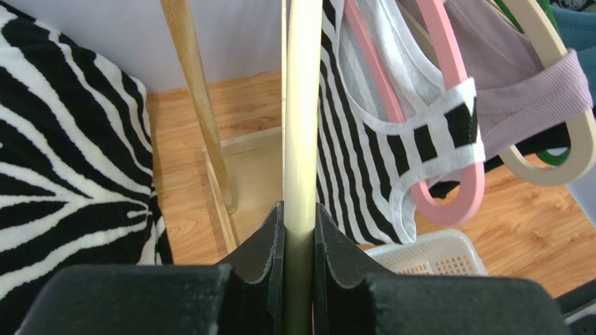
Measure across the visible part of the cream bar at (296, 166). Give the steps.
Actual size ≈ 1.2 cm
Edges: (283, 166), (316, 167)
Apparent size = √((316 - 283)² + (167 - 166)²) = 33 px
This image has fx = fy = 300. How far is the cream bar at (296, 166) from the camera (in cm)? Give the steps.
Depth = focal length · actual size / apparent size = 300 · 1.2 / 33 = 10.9 cm
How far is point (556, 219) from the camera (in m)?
0.70
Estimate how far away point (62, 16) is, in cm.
48.0
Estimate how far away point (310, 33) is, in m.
0.10
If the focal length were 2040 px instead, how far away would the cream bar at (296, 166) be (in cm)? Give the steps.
Depth = focal length · actual size / apparent size = 2040 · 1.2 / 33 = 74.2 cm
